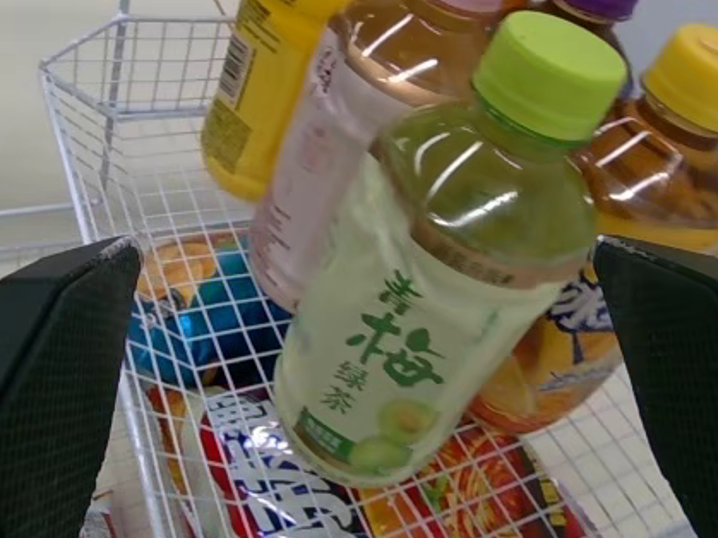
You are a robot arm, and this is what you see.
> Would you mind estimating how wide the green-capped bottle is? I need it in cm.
6 cm.
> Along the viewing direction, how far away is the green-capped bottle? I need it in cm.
16 cm.
